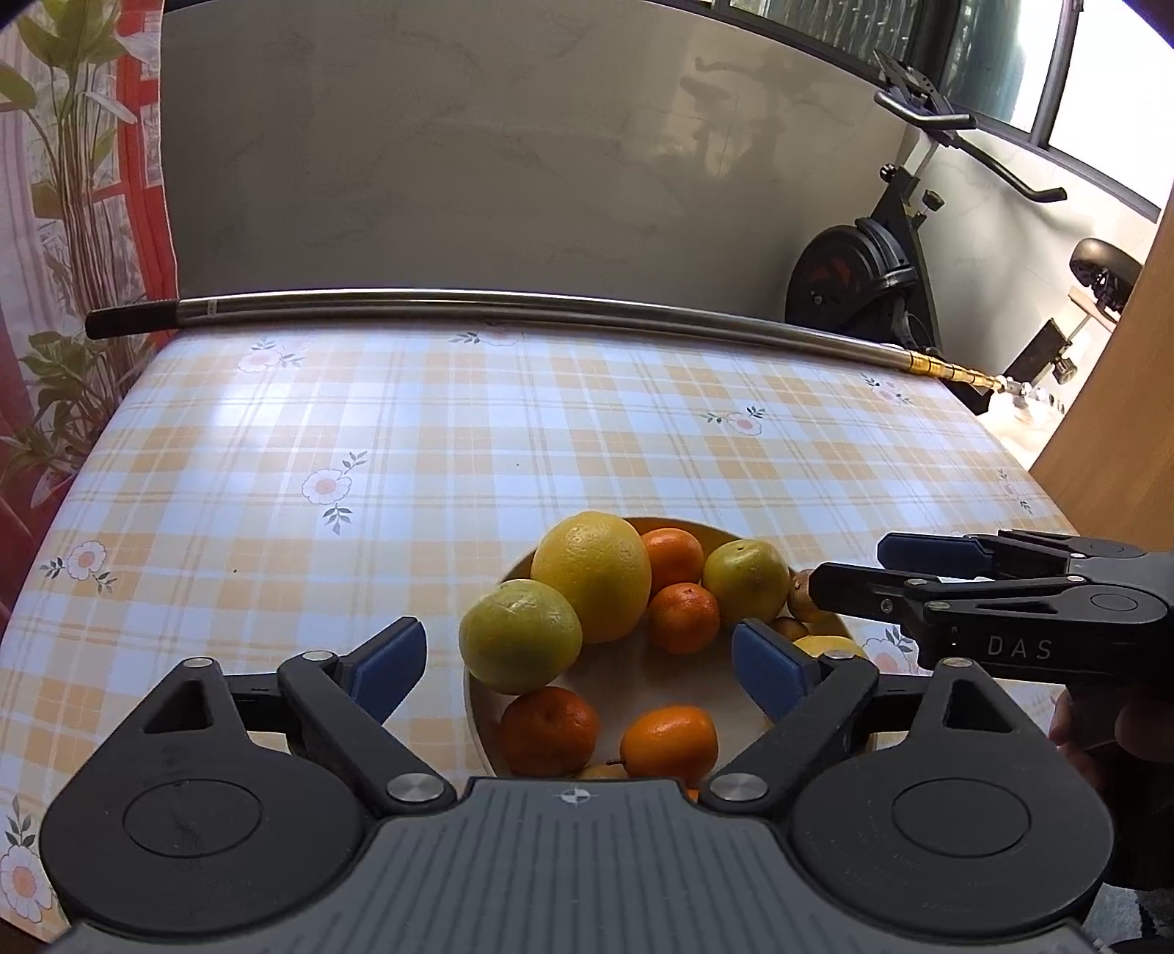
Compared with the pale bowl at [479, 716], the exercise bike at [874, 272] is, in distance from the camera, farther.
Considering only the image's vertical axis, the way the yellow-green citrus at [519, 635] lies from the exercise bike at [874, 272] is down.
The exercise bike at [874, 272] is the target; the vertical direction the big yellow grapefruit at [591, 577] needs to travel in the image is up.
Judged by distance to the camera, the exercise bike at [874, 272] versus the big yellow grapefruit at [591, 577] is farther.
Carrying the yellow-green citrus at [519, 635] to the exercise bike at [874, 272] means a horizontal move to the right in the frame.
